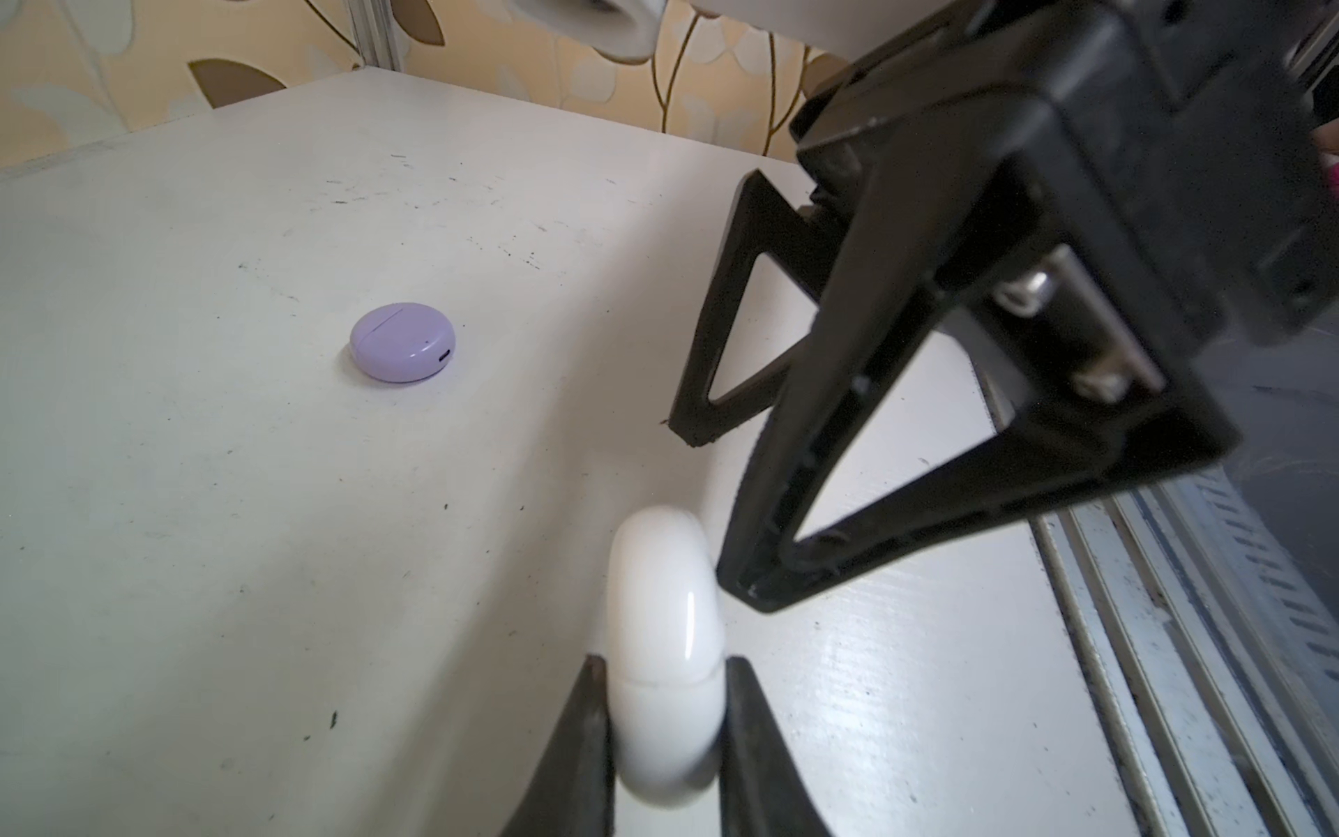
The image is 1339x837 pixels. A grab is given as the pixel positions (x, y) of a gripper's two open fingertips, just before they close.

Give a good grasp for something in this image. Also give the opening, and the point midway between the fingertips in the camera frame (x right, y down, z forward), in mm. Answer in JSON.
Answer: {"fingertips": [[333, 370], [475, 338]], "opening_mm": 71, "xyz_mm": [-143, -32, 256]}

